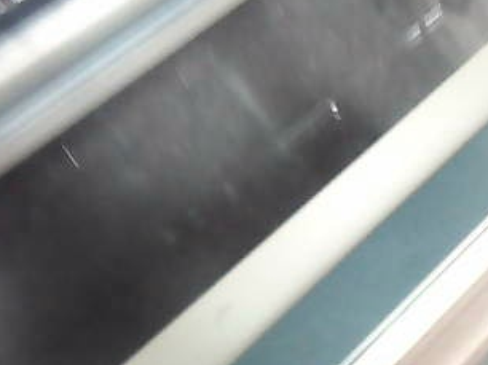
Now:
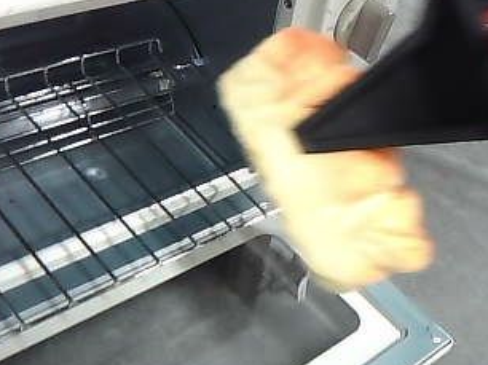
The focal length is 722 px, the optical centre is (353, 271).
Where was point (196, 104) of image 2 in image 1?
out of view
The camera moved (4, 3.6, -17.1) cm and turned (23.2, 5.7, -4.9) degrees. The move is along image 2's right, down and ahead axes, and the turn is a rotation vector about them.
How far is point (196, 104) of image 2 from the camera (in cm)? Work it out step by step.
Same point in image 1: out of view, so can't triangulate
Estimated depth ≈ 50.6 cm
